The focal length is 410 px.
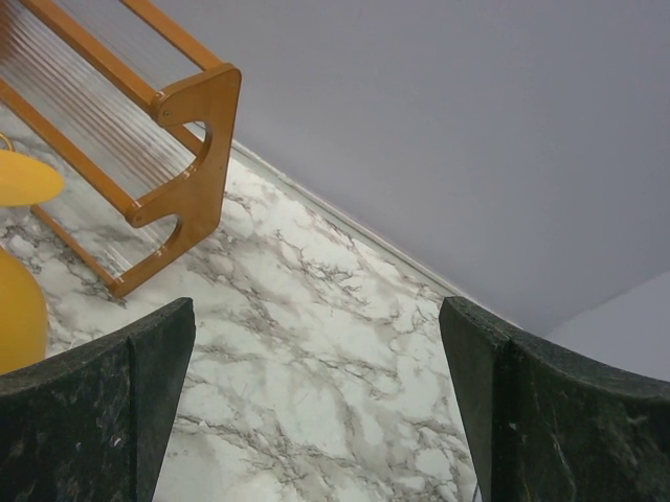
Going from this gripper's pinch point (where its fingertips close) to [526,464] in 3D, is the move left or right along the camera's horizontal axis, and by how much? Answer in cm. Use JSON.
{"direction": "right", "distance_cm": 4.7}

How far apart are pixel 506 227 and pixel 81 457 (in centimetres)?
64.3

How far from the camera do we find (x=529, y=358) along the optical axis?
8.7 cm

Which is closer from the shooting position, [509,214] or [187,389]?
[187,389]

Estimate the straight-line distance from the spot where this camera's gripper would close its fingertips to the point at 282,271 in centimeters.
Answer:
52.4

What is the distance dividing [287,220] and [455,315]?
60.8 centimetres

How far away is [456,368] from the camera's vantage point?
13.2 centimetres

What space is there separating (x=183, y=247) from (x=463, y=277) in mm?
484

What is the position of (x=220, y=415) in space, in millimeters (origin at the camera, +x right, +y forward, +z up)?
(-151, 530, -210)

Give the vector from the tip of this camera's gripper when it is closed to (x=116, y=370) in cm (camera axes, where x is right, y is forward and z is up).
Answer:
(-4.4, -5.6, -0.9)

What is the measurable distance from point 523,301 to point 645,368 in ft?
0.78

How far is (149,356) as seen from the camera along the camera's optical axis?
0.360ft

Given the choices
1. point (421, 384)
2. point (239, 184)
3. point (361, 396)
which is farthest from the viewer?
point (239, 184)

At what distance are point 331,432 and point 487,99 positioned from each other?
0.48m

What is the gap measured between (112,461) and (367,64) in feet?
1.86

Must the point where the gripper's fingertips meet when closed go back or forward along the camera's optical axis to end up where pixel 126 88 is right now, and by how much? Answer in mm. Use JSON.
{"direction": "forward", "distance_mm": 239}

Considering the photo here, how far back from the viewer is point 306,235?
71.8 centimetres

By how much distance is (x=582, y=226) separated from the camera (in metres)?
0.58

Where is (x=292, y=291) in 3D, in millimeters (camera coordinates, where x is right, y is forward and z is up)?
(-70, 654, -61)

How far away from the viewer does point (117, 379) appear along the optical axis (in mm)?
94

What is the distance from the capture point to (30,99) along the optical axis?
0.68 m

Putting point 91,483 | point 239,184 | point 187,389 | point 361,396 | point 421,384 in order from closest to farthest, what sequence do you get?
point 91,483 < point 187,389 < point 361,396 < point 421,384 < point 239,184

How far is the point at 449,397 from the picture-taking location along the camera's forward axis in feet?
2.12

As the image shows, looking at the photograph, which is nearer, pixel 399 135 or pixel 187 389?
pixel 187 389

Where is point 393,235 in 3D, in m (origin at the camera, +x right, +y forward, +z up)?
(0.104, 0.763, 0.032)

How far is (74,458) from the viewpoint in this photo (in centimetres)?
7.8

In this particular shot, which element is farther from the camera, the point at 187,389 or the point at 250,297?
the point at 250,297
